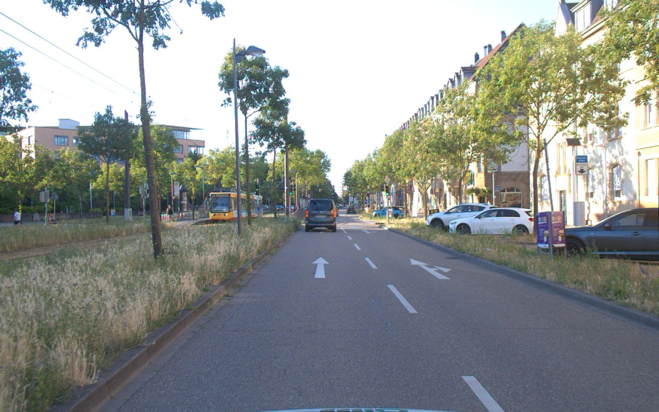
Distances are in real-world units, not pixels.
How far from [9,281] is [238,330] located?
292cm

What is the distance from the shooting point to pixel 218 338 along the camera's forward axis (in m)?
6.42

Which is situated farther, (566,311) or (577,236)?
(577,236)

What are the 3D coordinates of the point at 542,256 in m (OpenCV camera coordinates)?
(5.21, 1.28, 13.91)

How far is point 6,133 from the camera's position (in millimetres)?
24146

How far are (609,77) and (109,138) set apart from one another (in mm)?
28453

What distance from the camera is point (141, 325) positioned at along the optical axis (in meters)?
5.91

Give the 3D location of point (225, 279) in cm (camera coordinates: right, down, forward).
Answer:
(-200, 134, 1015)

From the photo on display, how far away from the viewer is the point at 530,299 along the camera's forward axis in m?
9.36

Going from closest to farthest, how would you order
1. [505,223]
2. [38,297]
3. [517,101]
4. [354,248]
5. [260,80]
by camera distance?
[38,297] < [354,248] < [260,80] < [517,101] < [505,223]

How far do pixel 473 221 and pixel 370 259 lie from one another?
41.2ft

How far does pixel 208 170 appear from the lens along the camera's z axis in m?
75.1

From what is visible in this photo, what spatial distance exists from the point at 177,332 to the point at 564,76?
18.4 m

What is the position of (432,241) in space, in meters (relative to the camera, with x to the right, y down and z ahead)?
(3.93, 1.50, 22.31)

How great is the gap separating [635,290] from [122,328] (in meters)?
7.66

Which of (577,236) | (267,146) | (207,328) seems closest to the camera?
(207,328)

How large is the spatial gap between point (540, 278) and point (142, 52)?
29.4 feet

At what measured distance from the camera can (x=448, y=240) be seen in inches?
835

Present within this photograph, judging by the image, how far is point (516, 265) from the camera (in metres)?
13.1

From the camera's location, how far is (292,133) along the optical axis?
3601cm

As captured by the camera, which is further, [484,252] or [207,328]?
[484,252]

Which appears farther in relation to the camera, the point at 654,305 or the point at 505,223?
the point at 505,223

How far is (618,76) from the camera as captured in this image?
844 inches
